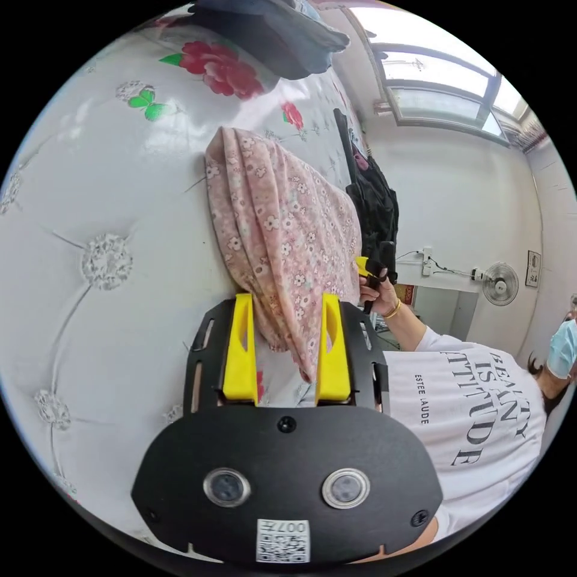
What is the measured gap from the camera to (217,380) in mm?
64

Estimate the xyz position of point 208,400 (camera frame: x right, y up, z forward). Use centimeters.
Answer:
(-3.4, -4.4, 5.6)

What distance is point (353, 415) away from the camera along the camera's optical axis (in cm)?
4.8

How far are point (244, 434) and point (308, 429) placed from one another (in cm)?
2.1

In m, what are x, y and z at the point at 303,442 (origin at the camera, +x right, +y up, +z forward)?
(0.004, -0.047, 0.041)

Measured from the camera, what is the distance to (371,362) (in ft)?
0.244

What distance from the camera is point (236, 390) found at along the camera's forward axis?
6.2cm

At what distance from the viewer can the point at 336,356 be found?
77 millimetres

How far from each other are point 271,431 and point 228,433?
0.047ft

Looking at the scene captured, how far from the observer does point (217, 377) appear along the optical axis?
0.065m

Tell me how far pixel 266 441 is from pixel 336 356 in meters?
0.050

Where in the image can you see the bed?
(72, 198)

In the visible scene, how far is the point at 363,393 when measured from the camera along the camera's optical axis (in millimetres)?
61

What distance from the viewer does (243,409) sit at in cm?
4.9
